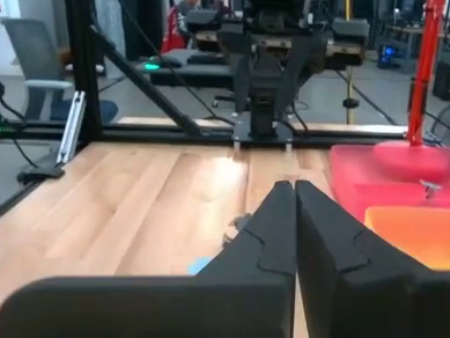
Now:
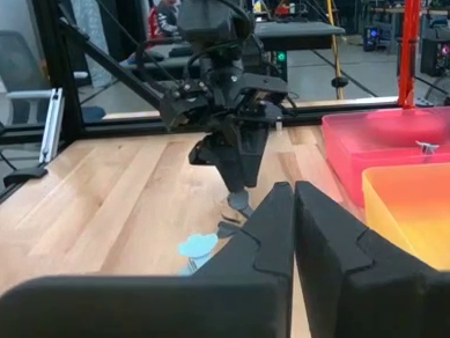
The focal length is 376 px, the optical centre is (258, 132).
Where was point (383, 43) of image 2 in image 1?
[398, 61]
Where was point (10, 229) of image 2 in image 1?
[28, 229]
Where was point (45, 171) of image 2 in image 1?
[62, 172]
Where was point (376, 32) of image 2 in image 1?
[392, 50]
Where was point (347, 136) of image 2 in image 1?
[354, 166]
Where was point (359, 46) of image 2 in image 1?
[373, 63]
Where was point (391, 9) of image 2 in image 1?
[409, 29]
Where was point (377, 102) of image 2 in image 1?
[386, 132]
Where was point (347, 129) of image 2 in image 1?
[354, 159]
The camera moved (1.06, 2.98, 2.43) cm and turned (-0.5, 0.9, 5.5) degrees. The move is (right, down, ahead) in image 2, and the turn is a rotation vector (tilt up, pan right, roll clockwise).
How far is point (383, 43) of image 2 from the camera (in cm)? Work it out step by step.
Match in image 1: (398, 61)
Lens distortion: small
Without the rotation = (398, 61) rotated by (0.5, -0.9, -5.5) degrees = (384, 45)
Parallax in y = 45 - 43 = 2 px, too small to triangulate
Depth ~ 573.8 cm
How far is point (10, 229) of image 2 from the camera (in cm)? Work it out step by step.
Match in image 1: (28, 229)
Lens distortion: small
Without the rotation = (28, 229) rotated by (0.5, -0.9, -5.5) degrees = (31, 248)
Parallax in x = 31 - 10 = 21 px
Pixels from centre = 31 - 258 = -227 px
Depth = (focal length * move right - pixels from centre * move ahead) / parallax = (376 * 1.06 - (-227) * 2.43) / 21 = (398.56 - (-551.61)) / 21 = 950.17 / 21 = 45.2 cm
